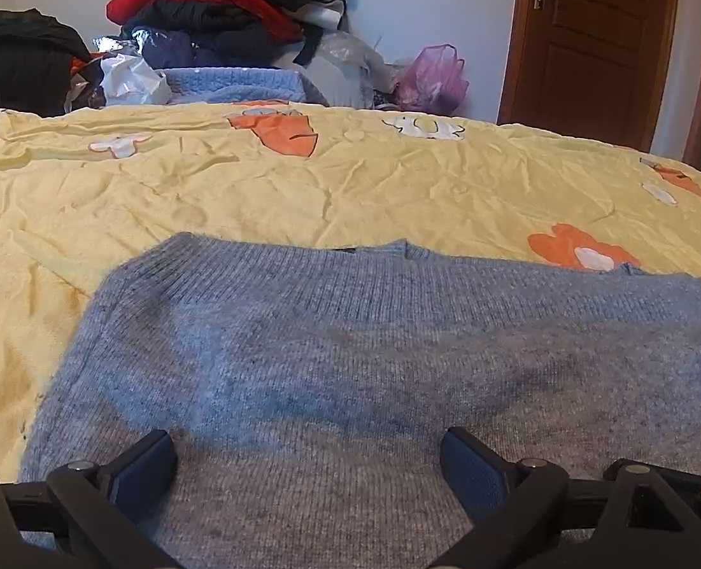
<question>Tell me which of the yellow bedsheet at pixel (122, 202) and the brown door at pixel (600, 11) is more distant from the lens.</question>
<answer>Probably the brown door.</answer>
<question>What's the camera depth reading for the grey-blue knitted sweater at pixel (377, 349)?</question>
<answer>About 17.2 cm.</answer>
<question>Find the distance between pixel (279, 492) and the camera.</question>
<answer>Somewhere near 12.0 cm.</answer>
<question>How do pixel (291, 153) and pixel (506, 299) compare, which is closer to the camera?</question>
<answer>Pixel (506, 299) is in front.</answer>
